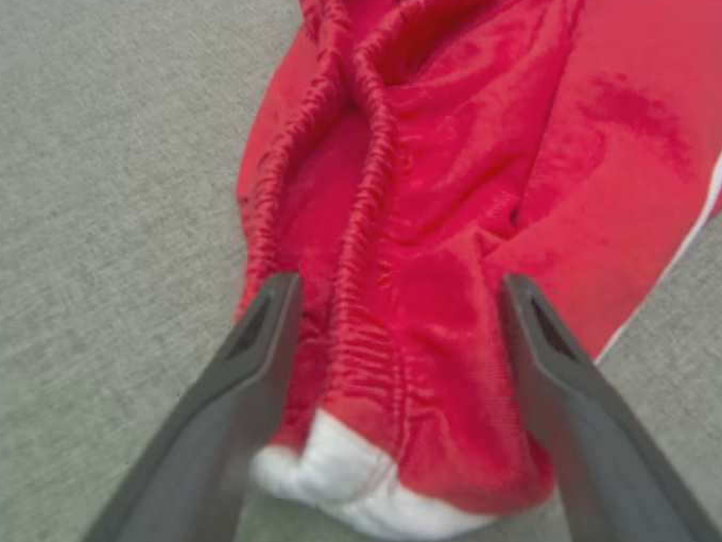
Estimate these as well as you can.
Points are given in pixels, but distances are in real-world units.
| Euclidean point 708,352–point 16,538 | 0.149 m. |
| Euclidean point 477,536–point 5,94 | 0.179 m. |
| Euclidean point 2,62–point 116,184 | 0.076 m. |
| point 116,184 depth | 0.140 m. |
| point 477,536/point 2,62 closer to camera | Point 477,536. |
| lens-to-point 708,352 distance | 0.115 m. |
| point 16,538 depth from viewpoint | 0.099 m. |
